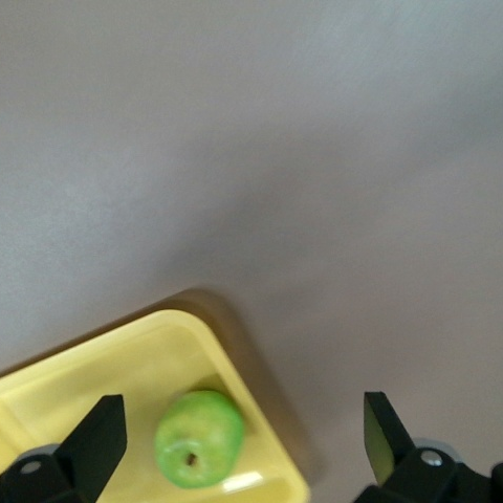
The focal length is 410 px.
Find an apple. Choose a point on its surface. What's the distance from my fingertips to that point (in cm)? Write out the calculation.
Where the fingertips would meet: at (245, 400), depth: about 16.4 cm
Apple: at (200, 429), depth: about 34.8 cm
Forward = object depth - fingertip depth = 34.8 - 16.4 = 18.4 cm
Right of the fingertips: about -5.1 cm
Down from the fingertips: about 9.2 cm
Straight-line distance = sqrt(forward^2 + right^2 + down^2) = sqrt(18.4^2 + (-5.1)^2 + 9.2^2) = 21.2 cm
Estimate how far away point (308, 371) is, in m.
0.39
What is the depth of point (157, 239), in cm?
34.9
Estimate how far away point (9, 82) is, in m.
0.31
